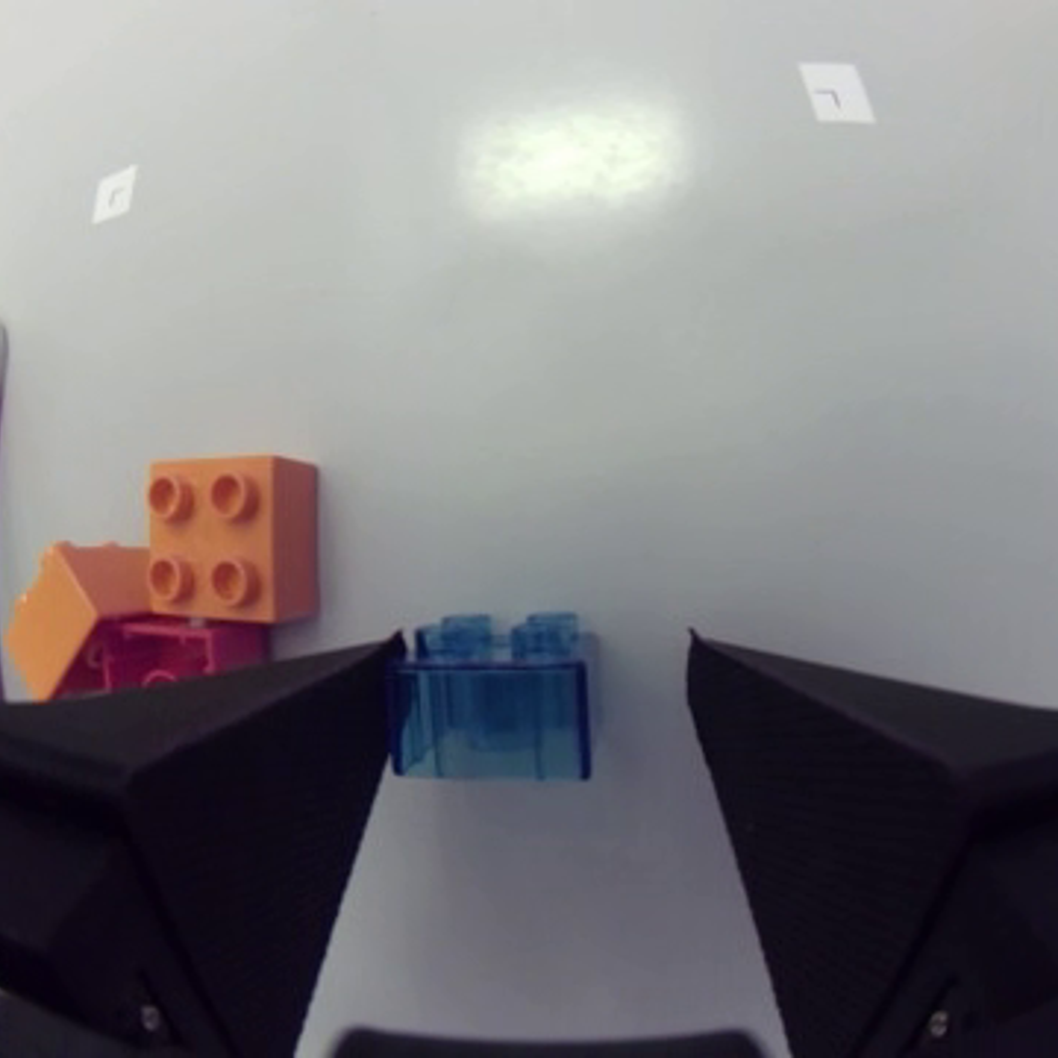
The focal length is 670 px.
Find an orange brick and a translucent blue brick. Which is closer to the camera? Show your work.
Orange brick: at (230, 504), depth ≈ 11.7 cm
Translucent blue brick: at (492, 718), depth ≈ 9.3 cm
Depths: 9.3 < 11.7
Answer: translucent blue brick
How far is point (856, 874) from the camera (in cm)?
5.4
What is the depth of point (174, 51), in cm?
15.5
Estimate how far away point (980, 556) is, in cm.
11.6
